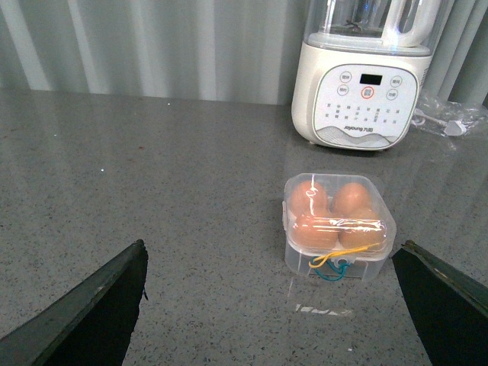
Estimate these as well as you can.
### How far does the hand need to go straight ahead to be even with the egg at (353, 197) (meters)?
0.191 m

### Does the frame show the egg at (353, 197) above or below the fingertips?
above

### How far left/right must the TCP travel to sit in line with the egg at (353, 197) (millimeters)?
right by 106 mm

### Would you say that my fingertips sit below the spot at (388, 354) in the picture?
no

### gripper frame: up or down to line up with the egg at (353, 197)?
down

